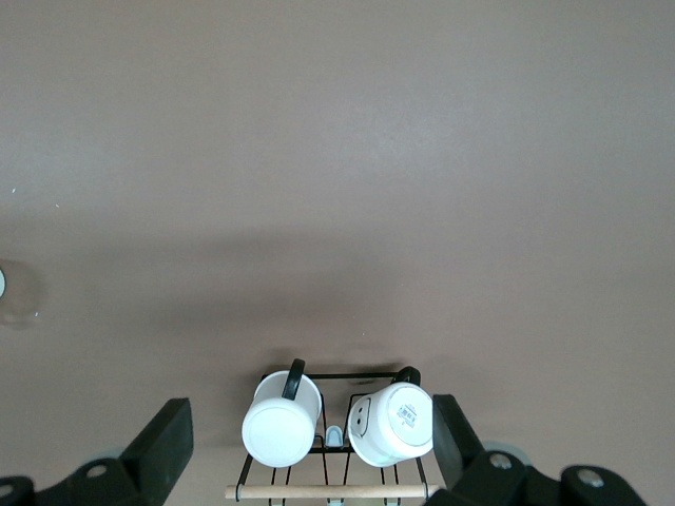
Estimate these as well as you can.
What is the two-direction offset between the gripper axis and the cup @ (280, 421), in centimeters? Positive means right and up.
-5.7, -17.2
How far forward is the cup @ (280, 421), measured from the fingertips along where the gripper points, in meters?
0.299
